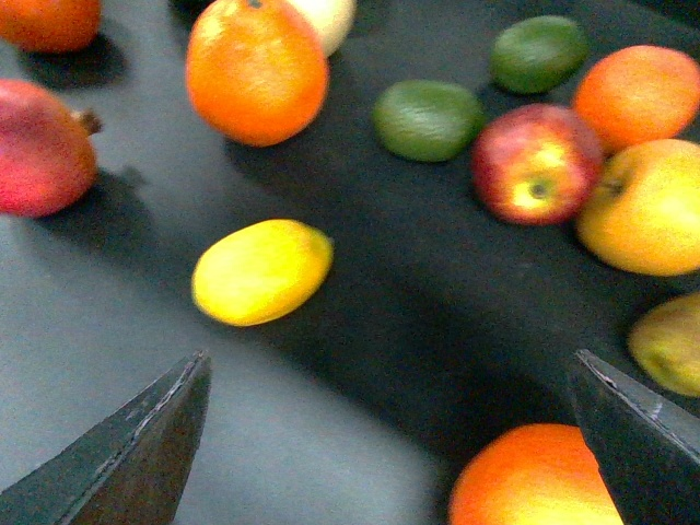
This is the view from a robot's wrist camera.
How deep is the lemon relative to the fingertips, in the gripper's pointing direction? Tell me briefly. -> About 12.7 centimetres along the axis.
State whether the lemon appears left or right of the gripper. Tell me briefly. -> I'm going with left.
